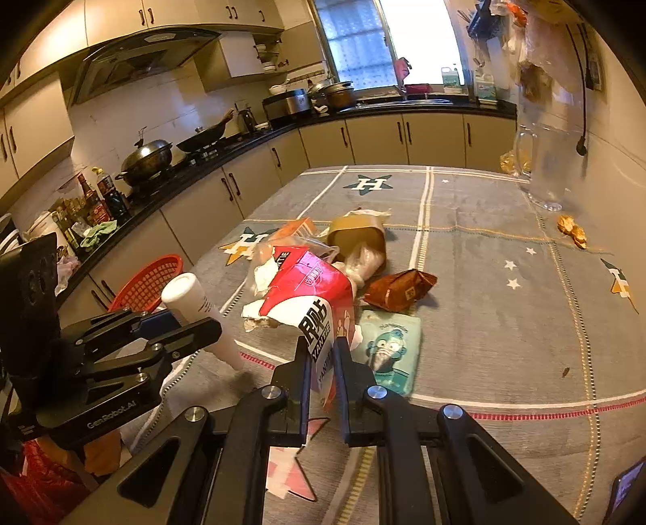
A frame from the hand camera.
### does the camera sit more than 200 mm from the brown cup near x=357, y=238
Yes.

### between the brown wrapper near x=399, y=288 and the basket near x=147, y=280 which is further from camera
basket

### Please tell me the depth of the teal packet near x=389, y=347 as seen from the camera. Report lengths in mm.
186

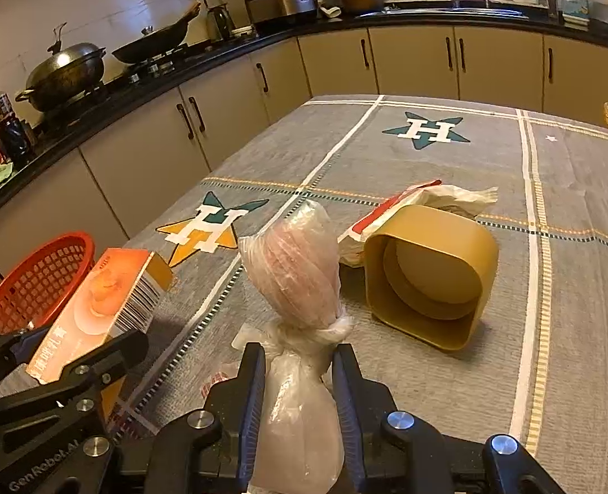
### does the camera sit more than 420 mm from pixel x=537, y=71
Yes.

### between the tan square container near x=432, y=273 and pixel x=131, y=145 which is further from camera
pixel x=131, y=145

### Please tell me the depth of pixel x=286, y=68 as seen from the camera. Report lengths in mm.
1410

